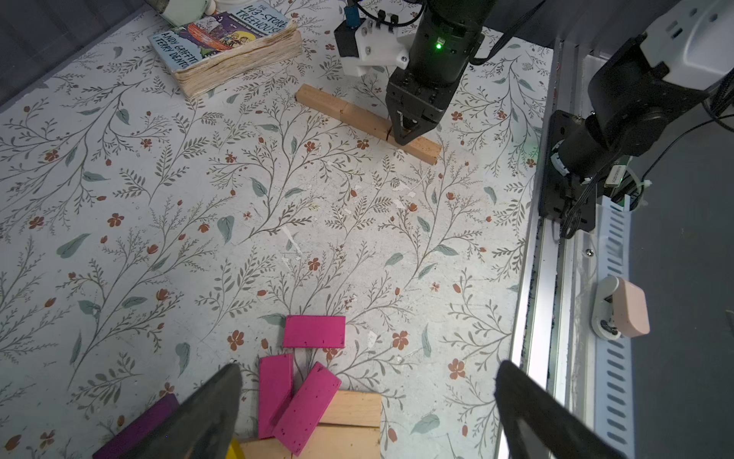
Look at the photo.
Q1. If this photo were flipped left to right, would the purple block located at 126,440 appear to the left or right of the tan block located at 355,408? Format: JSON
A1. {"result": "right"}

Q2. From which side should air be blown at the purple block located at 126,440 to move it away from the photo's middle, left or right? Format: JSON
A2. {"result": "right"}

